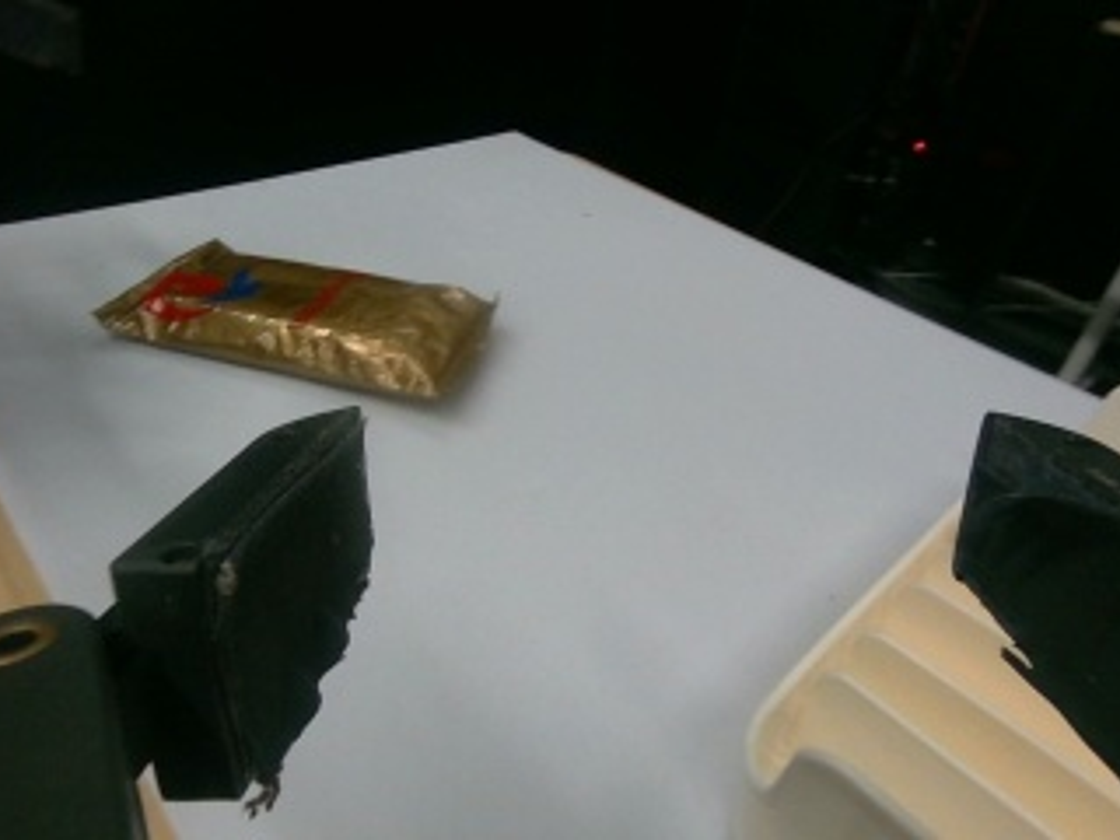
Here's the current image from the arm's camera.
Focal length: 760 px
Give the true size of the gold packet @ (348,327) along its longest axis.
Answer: approximately 7.4 in
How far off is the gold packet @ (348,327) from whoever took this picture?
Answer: approximately 15.1 in
